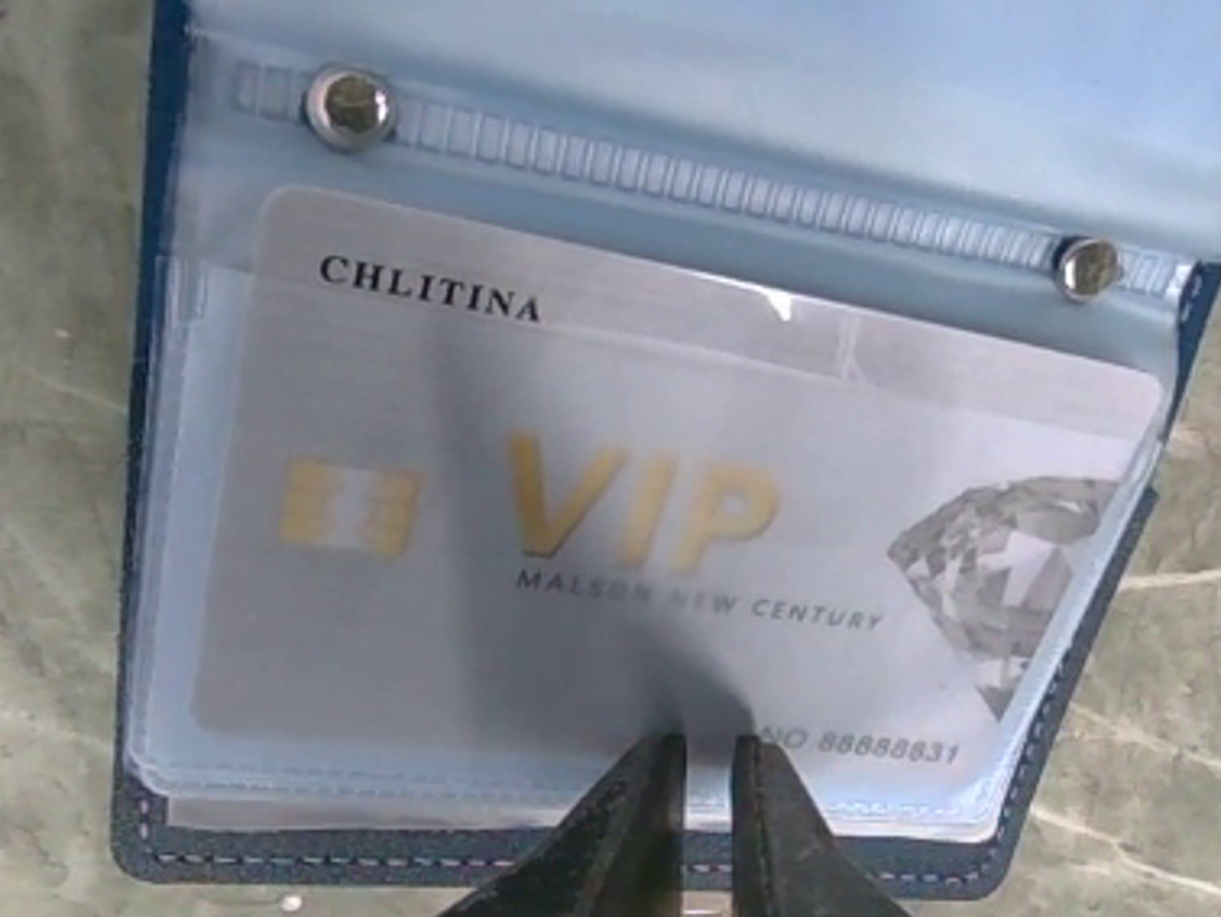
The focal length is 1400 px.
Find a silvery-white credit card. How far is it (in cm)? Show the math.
Position in the image: (597, 497)
Edge pixels: (173, 485), (1046, 677)
Span in pixels = sqrt((1046 - 173)^2 + (677 - 485)^2) = 894 px
True span: about 9.1 cm
Depth = focal length * true span / span in pixels = 1400 * 9.1 / 894 = 14.3 cm
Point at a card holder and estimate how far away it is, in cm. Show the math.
Position in the image: (921, 144)
Edge pixels: (140, 338), (1186, 359)
Span in pixels = sqrt((1186 - 140)^2 + (359 - 338)^2) = 1046 px
True span: about 9.7 cm
Depth = focal length * true span / span in pixels = 1400 * 9.7 / 1046 = 13.0 cm
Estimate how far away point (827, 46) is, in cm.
11.9
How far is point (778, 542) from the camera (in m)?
0.14
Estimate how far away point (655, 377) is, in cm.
12.5
